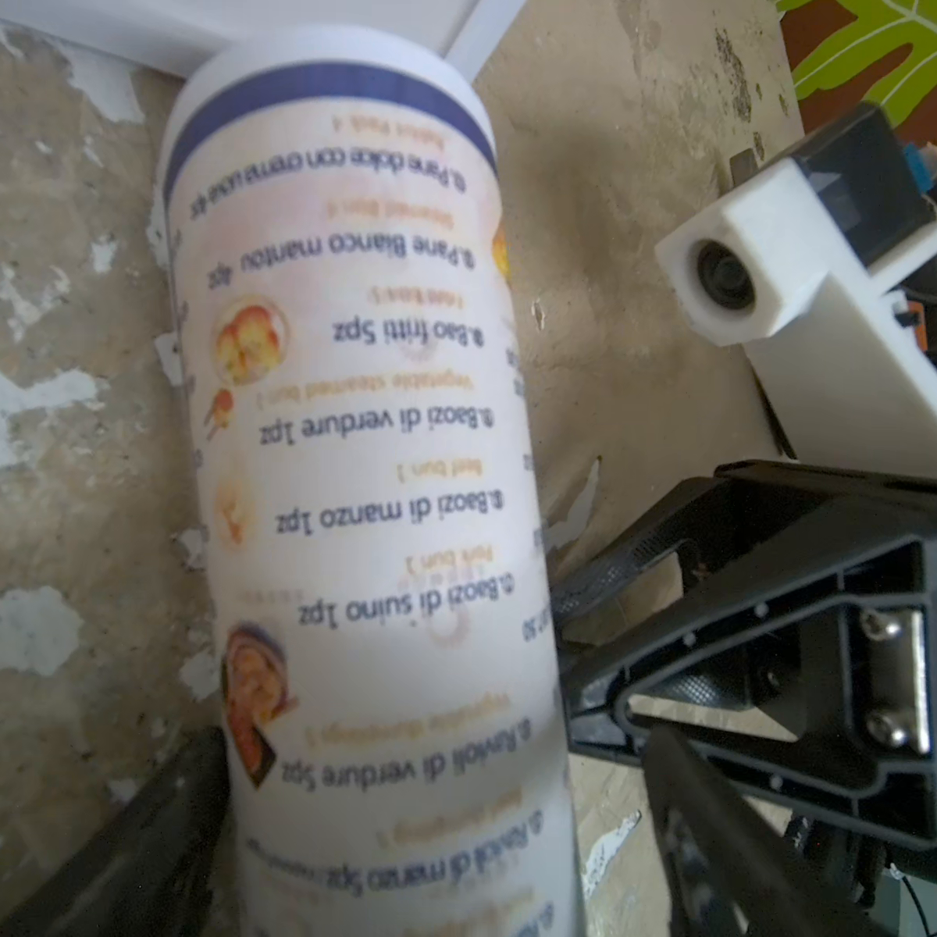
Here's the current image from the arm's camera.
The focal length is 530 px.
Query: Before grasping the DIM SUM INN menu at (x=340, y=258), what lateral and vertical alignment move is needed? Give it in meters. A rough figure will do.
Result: left 0.02 m and up 0.08 m
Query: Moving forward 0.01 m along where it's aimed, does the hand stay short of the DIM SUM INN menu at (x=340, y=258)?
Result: yes
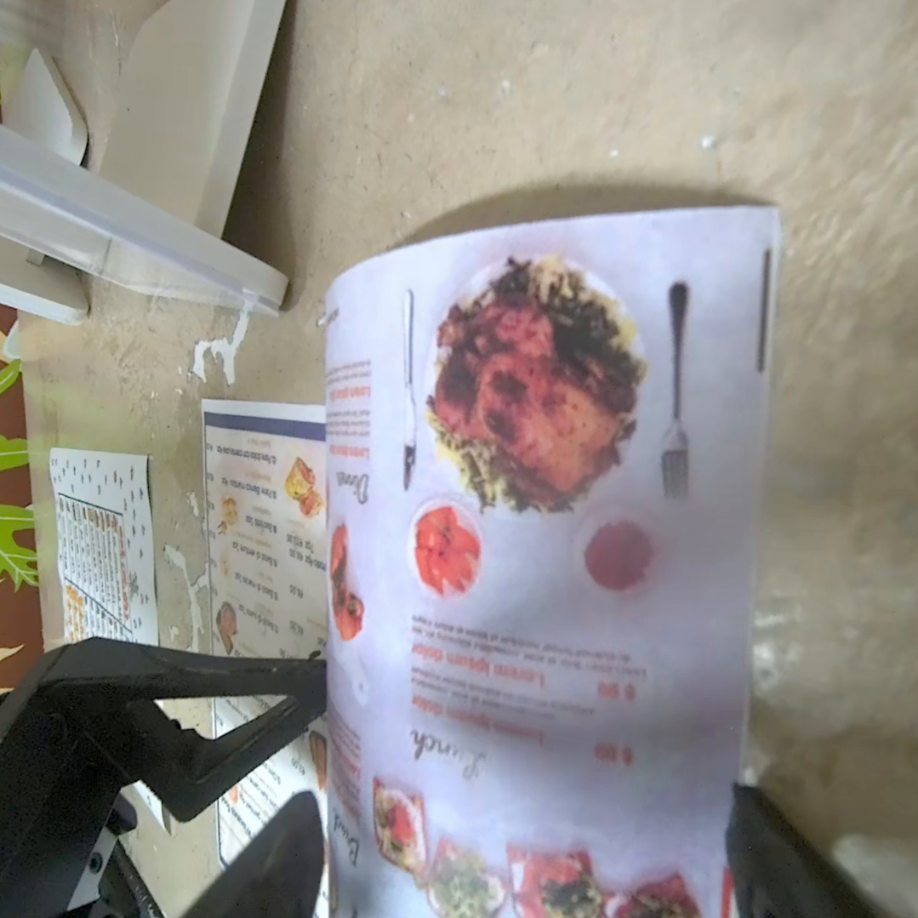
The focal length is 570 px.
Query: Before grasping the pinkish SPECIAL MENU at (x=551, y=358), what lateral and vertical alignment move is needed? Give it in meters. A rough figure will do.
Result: right 0.00 m and up 0.06 m
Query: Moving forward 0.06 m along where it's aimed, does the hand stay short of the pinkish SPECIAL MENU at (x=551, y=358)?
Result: no
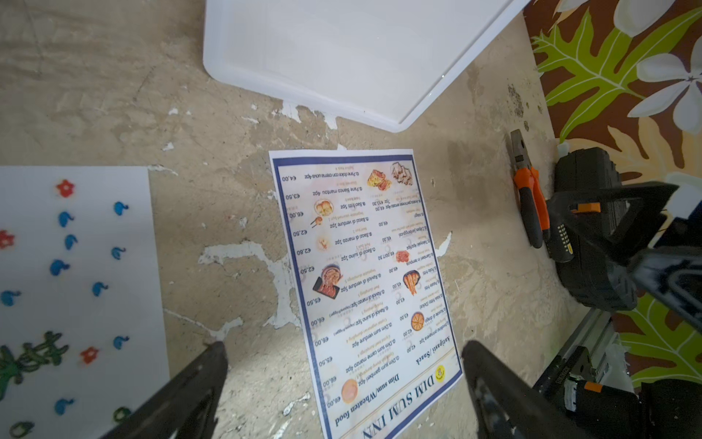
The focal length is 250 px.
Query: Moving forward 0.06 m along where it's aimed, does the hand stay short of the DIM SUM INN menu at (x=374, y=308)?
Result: yes
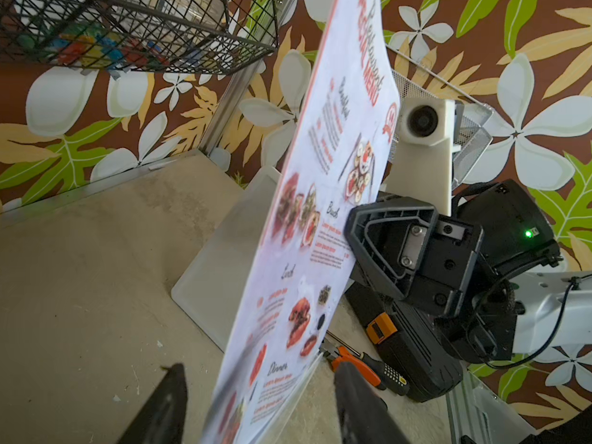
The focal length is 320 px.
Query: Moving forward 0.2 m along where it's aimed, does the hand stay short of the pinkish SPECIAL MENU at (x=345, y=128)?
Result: no
